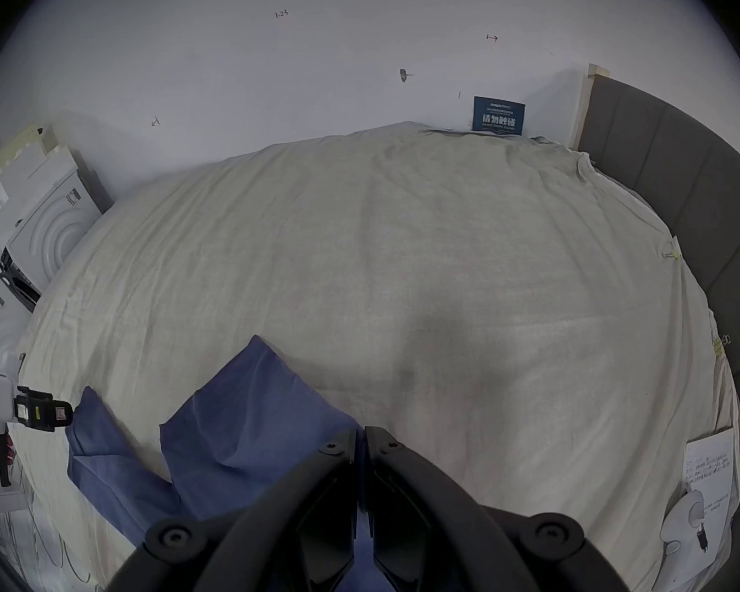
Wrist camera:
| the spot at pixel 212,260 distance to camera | 36.1 cm. |
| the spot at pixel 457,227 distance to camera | 34.2 cm. |
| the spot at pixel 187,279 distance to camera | 34.2 cm. |
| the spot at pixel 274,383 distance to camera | 21.4 cm. |
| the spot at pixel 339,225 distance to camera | 37.2 cm. |
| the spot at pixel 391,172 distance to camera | 47.2 cm. |
